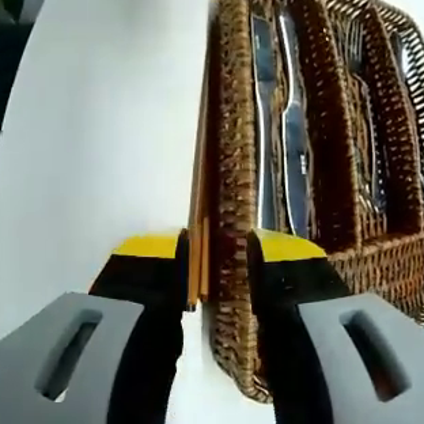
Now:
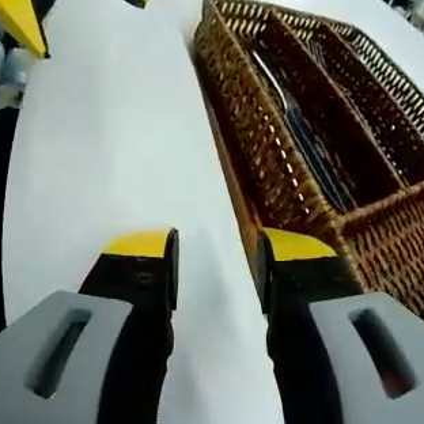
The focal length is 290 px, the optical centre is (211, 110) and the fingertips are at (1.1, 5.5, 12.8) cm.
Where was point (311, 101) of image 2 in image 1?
[320, 104]
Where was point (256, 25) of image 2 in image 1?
out of view
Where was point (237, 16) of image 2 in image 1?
out of view
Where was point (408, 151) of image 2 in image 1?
[402, 188]
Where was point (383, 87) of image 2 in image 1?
[412, 100]
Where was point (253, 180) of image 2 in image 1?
[218, 184]
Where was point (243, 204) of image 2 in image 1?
[198, 219]
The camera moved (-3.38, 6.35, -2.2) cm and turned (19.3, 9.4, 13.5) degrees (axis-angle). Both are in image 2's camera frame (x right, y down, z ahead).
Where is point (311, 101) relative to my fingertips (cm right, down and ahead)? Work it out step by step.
Same point in image 1: (320, 104)
Lens distortion: small
Without the rotation = (320, 104) rotated by (-19.3, -9.4, -13.5) degrees = (279, 182)
Shift in y = 182 - 101 = 81 px
Pixels from centre = 182 - 110 = 72 px
Depth = (focal length · move down - pixels from centre · move ahead) / shift = (290 · 6.35 - 72 · (-2.2)) / 81 = (1841.5 - (-158.4)) / 81 = 1999.9 / 81 = 24.7 cm
Right of the camera ≈ 8.9 cm
Down from the camera ≈ -0.8 cm
From the fingertips = (right, down, depth) - fingertips = (8.9, -0.8, 24.7) - (1.1, 5.5, 12.8) = (7.8, -6.3, 11.9) cm
Between the fingers? no
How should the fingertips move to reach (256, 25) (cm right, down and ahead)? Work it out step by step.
Same point in image 1: out of view, so can't triangulate
Estimated depth ≈ 32.7 cm
Right of the camera ≈ 5.2 cm
Down from the camera ≈ -10.0 cm
From the fingertips = (right, down, depth) - fingertips = (5.2, -10.0, 32.7) - (1.1, 5.5, 12.8) = (4.1, -15.5, 19.9) cm
Between the fingers? no
